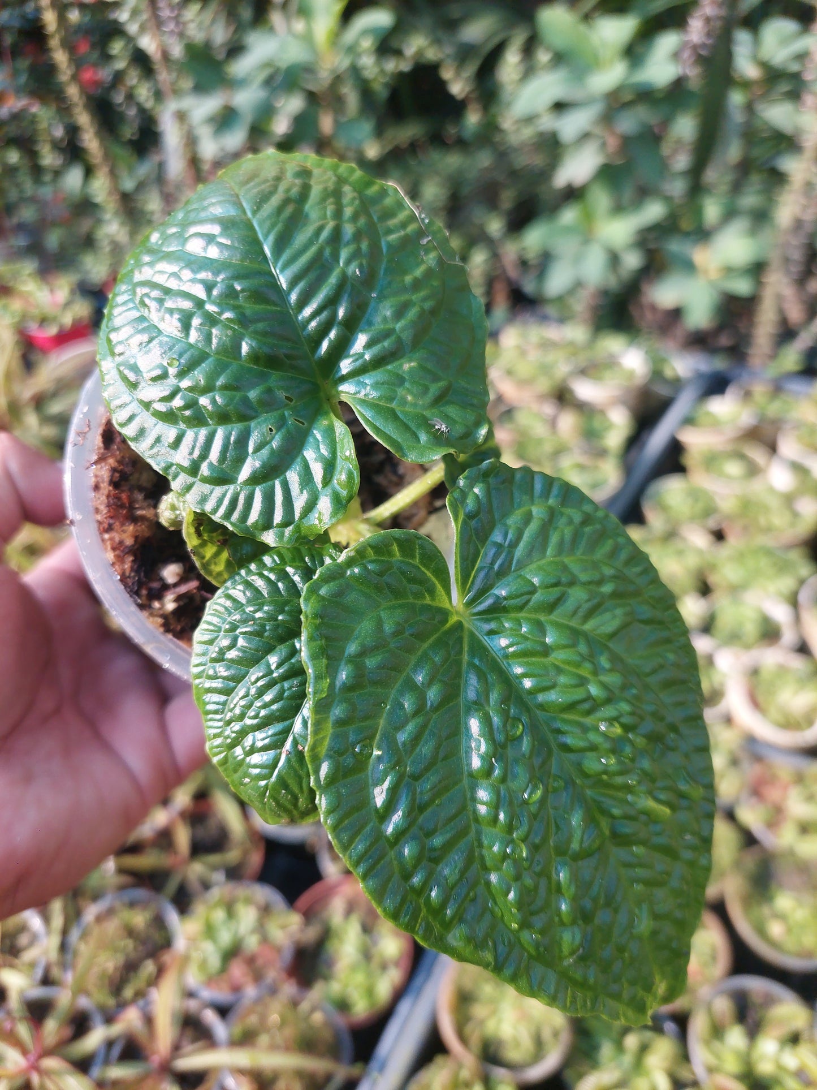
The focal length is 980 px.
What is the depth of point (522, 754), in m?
0.209
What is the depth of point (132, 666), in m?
0.367
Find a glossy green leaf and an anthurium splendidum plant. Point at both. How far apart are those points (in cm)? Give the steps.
Glossy green leaf: pixel (517, 746), depth ≈ 20.9 cm
Anthurium splendidum plant: pixel (375, 630), depth ≈ 20.9 cm
Offset across the image ≈ 3.9 cm
Depth offset = 20.9 - 20.9 = 0.0 cm
Distance = √(offset across the image² + depth offset²) = √(3.9² + 0.0²) = 3.9 cm
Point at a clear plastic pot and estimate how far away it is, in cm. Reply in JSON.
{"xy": [93, 539], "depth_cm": 26.9}
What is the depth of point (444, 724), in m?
0.208
